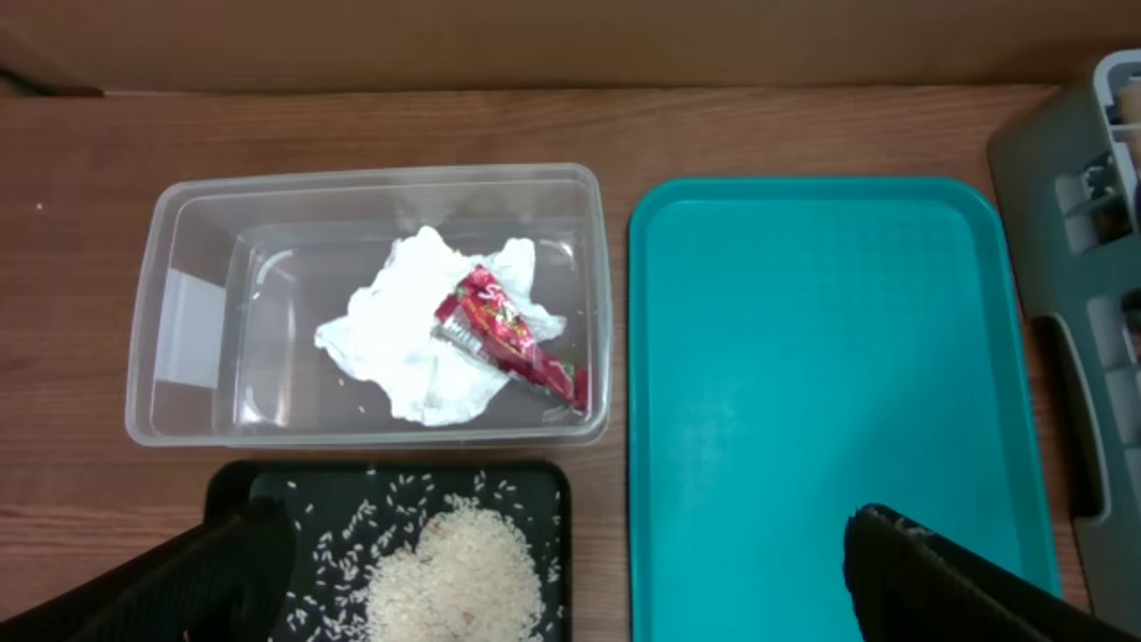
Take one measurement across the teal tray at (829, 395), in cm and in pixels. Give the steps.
Physical span ≈ 30.4 cm
Edge pixels: (630, 410), (1029, 410)
Apparent span = 1029 - 630 = 399 px
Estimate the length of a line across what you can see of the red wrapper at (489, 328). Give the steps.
Physical span ≈ 11.3 cm
Edge pixels: (453, 292), (557, 397)
Apparent span = √((557 - 453)² + (397 - 292)²) = 148 px
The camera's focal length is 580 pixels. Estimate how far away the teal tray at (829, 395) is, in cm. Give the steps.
Depth = focal length · physical span / apparent span = 580 · 30.4 / 399 = 44.2 cm
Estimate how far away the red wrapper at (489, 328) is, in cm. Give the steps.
Depth = focal length · physical span / apparent span = 580 · 11.3 / 148 = 44.3 cm
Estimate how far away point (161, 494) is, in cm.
46.2
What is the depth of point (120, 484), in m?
0.47
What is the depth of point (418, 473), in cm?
45.6
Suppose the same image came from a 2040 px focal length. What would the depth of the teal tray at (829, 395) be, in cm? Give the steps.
Depth = focal length · physical span / apparent span = 2040 · 30.4 / 399 = 155.4 cm
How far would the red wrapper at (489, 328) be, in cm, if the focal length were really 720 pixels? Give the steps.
Depth = focal length · physical span / apparent span = 720 · 11.3 / 148 = 55.0 cm
